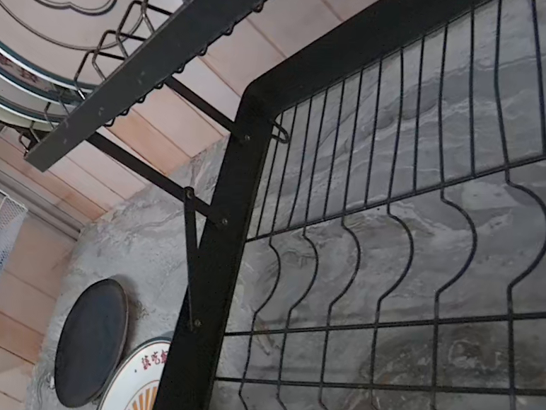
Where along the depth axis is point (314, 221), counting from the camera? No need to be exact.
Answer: 0.45 m.
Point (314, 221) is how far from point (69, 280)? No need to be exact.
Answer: 0.55 m.
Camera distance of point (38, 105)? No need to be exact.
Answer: 0.28 m.
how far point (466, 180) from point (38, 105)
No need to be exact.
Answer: 0.29 m.
